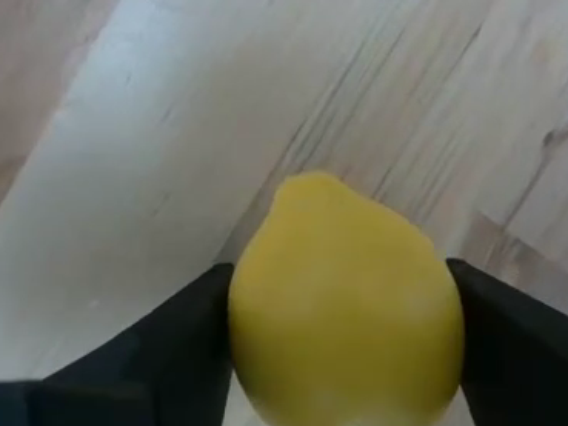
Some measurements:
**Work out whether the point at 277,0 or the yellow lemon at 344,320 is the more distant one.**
the point at 277,0

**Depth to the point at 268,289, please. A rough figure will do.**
83 millimeters

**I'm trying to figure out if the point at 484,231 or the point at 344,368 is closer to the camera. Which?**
the point at 344,368

